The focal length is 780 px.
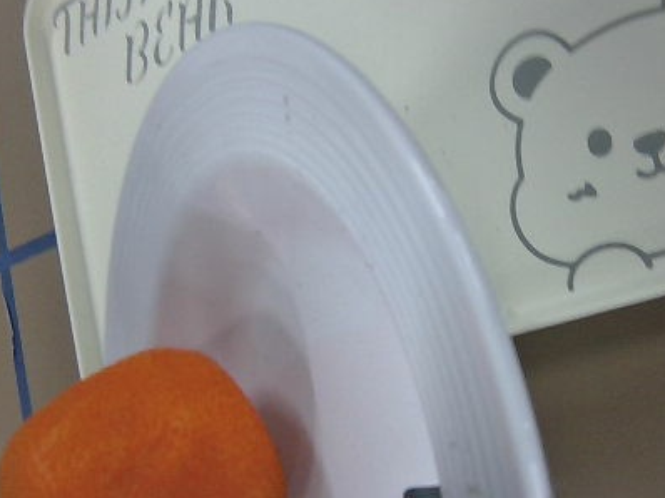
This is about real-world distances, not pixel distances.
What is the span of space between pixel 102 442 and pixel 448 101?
19.3cm

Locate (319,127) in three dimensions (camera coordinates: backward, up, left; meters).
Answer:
(-0.144, 0.022, 0.002)

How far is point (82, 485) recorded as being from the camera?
192 millimetres

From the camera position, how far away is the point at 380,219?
0.131m

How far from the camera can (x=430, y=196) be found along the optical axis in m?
0.121

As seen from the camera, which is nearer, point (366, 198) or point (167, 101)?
point (366, 198)

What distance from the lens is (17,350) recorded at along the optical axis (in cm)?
47.3

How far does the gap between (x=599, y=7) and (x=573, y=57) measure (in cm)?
2.0

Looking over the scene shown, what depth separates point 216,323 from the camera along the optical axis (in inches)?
8.82

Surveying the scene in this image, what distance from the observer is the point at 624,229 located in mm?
274

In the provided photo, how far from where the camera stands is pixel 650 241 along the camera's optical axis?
26.8cm

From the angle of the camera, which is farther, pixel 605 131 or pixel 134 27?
pixel 134 27

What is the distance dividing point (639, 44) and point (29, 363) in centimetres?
37.2

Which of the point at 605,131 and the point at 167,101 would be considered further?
the point at 605,131

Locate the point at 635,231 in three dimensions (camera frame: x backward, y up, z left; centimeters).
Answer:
(-27.1, 0.6, -10.8)

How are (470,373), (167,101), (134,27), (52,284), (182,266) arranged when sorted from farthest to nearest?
(52,284) → (134,27) → (182,266) → (167,101) → (470,373)

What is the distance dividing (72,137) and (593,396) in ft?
1.043

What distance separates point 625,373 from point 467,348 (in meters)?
0.179

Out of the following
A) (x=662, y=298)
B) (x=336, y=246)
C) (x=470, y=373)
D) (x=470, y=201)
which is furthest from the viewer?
(x=470, y=201)

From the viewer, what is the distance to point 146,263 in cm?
23.1

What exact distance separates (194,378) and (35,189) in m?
0.303

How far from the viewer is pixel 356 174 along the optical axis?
0.442 ft

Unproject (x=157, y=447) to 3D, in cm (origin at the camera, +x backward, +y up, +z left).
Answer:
(-19.7, -4.9, 4.3)
